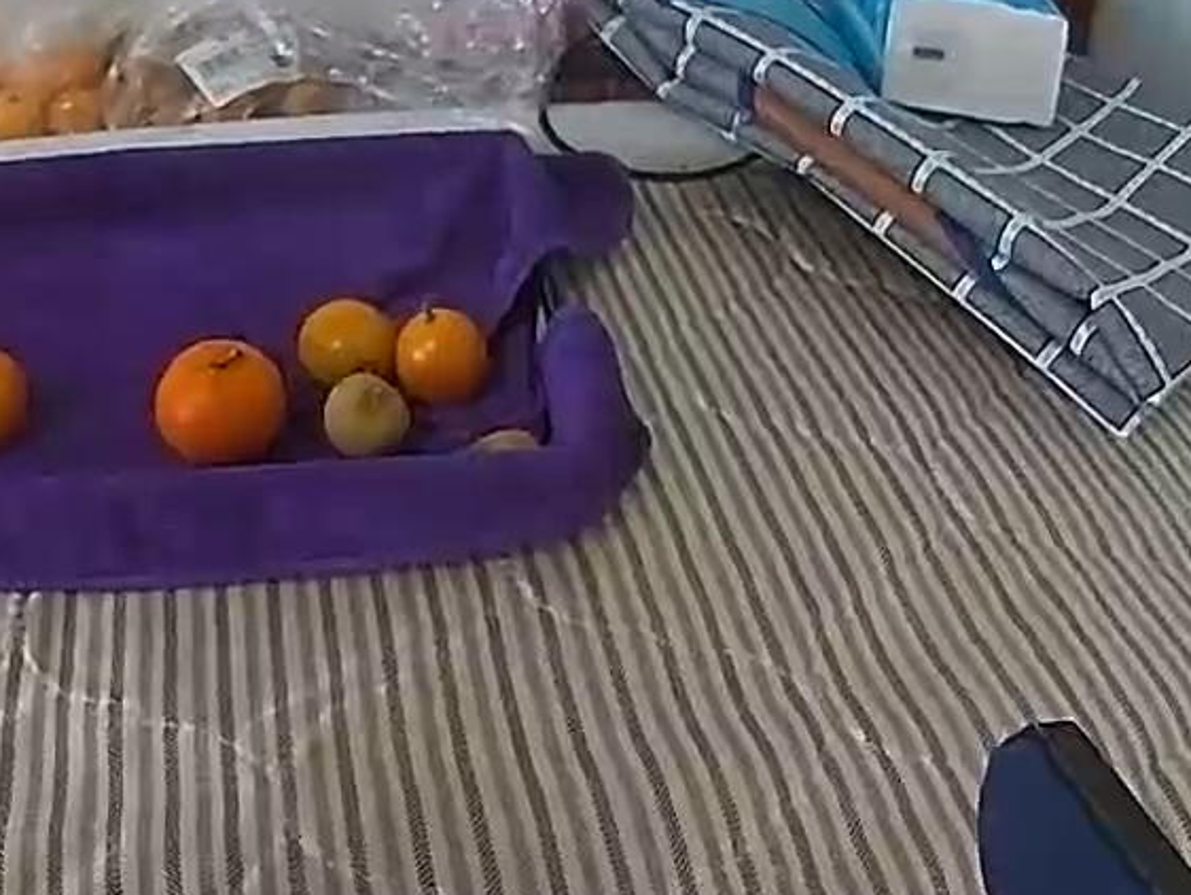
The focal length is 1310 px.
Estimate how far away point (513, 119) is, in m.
0.55
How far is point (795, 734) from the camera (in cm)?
34.3
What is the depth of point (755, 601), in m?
0.39
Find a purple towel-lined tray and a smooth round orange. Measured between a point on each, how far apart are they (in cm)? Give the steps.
Purple towel-lined tray: at (85, 264), depth ≈ 52.9 cm
Smooth round orange: at (215, 406), depth ≈ 41.4 cm
Gap in the image plane ≈ 9.5 cm
Depth gap = 52.9 - 41.4 = 11.5 cm
Distance = sqrt(gap in the image plane^2 + depth gap^2) = sqrt(9.5^2 + 11.5^2) = 14.9 cm
